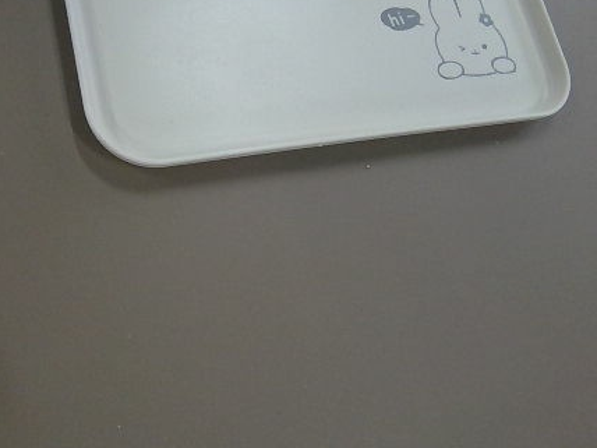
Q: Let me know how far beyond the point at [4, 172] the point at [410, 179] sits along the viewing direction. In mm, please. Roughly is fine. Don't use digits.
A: Eighty-three millimetres.
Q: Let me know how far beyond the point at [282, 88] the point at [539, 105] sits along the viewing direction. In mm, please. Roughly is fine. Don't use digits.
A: Sixty-three millimetres.
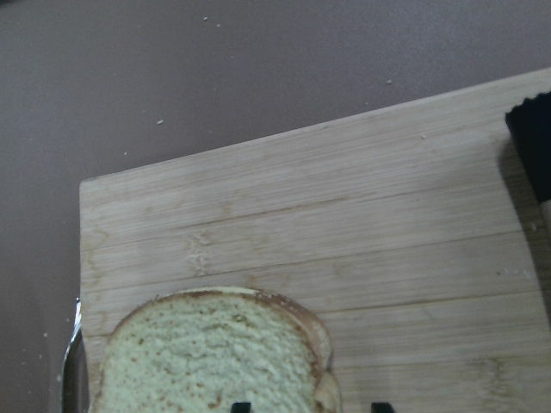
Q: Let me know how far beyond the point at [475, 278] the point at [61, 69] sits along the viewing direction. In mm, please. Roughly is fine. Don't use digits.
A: One hundred sixteen millimetres.
